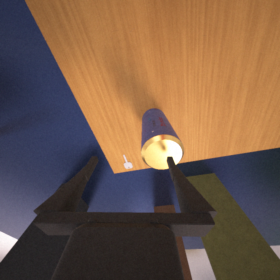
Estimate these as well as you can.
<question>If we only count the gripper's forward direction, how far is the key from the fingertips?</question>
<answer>Estimated 5.4 inches.</answer>
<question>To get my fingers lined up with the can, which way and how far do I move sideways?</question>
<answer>I'd say 1.2 inches to the right.</answer>
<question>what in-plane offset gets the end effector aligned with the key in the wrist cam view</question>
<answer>You'd go 1.1 inches to the left and 5.6 inches down.</answer>
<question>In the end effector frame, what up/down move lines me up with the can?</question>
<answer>A correction of 0.7 inches up.</answer>
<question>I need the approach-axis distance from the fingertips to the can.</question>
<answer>Roughly 0.4 inches.</answer>
